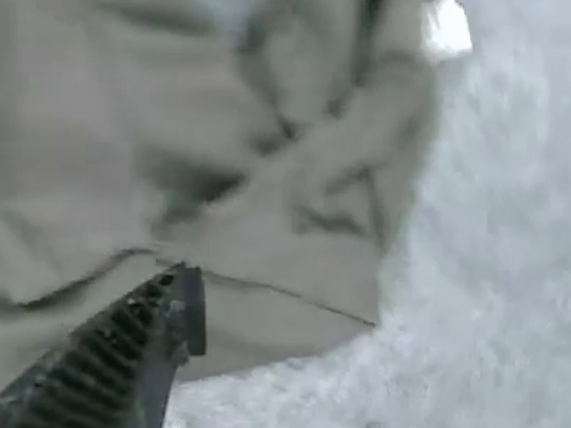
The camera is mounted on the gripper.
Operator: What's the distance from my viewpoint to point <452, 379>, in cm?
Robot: Around 28.5 cm
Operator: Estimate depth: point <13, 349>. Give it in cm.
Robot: Around 24.2 cm
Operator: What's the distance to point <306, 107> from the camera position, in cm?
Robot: Around 23.6 cm
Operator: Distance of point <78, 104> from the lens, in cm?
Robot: Around 22.2 cm
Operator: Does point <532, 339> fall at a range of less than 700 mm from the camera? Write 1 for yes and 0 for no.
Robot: 1
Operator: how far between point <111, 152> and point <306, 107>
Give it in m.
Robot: Around 0.072 m
